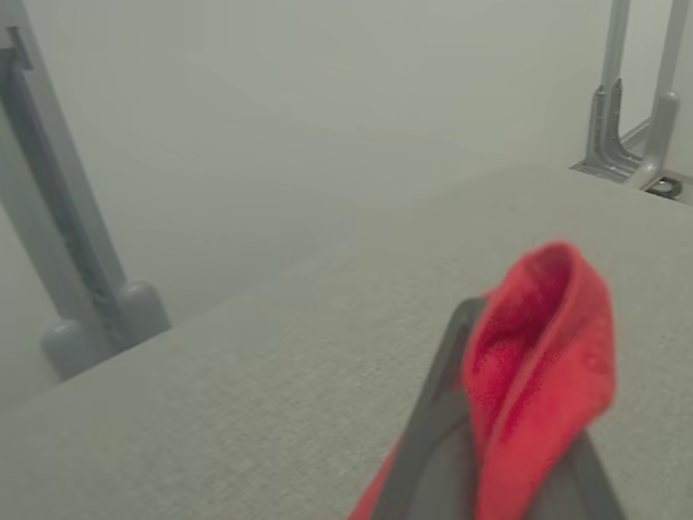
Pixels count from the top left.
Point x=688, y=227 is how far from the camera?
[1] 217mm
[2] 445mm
2
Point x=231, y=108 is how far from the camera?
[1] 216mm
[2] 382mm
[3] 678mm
3
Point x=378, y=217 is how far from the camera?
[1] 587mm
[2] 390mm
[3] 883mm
3
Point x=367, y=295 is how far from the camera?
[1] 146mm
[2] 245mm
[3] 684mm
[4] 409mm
4
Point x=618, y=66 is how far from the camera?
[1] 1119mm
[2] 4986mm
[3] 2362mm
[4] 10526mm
1
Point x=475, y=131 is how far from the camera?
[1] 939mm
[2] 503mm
1
